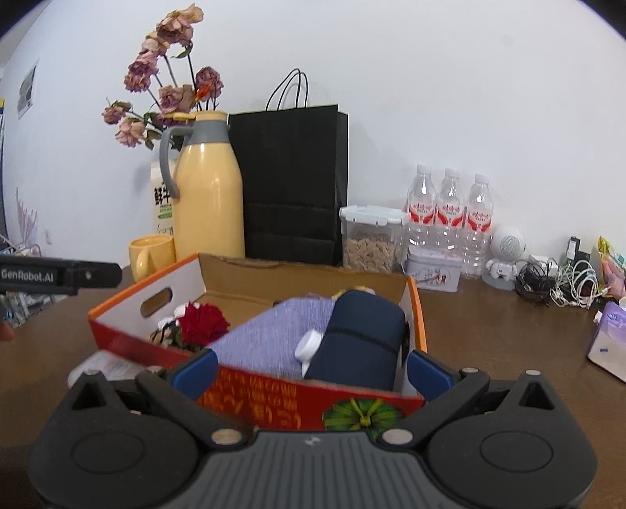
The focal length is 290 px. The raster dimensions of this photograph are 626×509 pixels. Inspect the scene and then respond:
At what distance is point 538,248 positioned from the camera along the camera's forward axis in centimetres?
53.3

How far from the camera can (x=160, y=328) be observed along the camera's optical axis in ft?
1.11

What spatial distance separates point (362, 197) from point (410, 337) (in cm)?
43.1

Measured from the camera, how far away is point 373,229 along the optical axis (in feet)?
1.66

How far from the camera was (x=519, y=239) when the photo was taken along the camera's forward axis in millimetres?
490

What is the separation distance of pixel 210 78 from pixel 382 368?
0.57m

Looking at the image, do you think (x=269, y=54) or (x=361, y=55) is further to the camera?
(x=269, y=54)

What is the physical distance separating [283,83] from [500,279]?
66.6 centimetres

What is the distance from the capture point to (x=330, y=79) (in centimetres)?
54.0

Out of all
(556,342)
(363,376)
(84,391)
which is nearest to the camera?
(84,391)

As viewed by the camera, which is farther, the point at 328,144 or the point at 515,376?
the point at 328,144

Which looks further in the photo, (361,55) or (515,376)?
(361,55)

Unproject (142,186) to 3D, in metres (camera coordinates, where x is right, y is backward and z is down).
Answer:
(-0.562, -0.793, -0.315)

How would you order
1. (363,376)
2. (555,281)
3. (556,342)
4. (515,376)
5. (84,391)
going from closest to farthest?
(84,391)
(363,376)
(515,376)
(556,342)
(555,281)

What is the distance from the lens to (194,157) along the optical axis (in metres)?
0.44

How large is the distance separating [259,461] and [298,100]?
69.9cm

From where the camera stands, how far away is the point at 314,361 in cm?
23.2

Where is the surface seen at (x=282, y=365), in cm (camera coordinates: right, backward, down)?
(-2.6, -23.3, 6.8)

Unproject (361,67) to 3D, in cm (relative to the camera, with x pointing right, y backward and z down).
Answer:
(10.4, -51.1, -47.6)

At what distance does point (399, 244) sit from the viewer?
0.53m

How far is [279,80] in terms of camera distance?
0.57 m

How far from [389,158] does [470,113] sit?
0.22 metres

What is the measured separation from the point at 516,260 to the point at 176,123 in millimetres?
775
